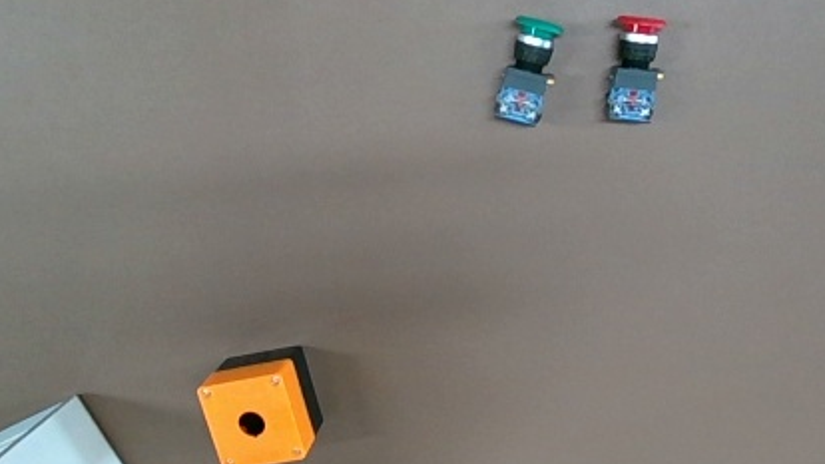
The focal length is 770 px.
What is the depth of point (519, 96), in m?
0.591
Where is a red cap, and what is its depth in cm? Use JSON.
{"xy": [636, 24], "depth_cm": 57.5}
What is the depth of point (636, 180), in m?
0.634
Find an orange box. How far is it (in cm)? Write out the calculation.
Position in the image: (260, 407)
Endpoints: (208, 425), (313, 396)
Apparent size = sqrt((313 - 208)^2 + (425 - 396)^2) = 109 px
Physical size: about 8.7 cm
Distance = focal length * physical size / apparent size = 770 * 8.7 / 109 = 61.5 cm
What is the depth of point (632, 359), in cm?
67.7
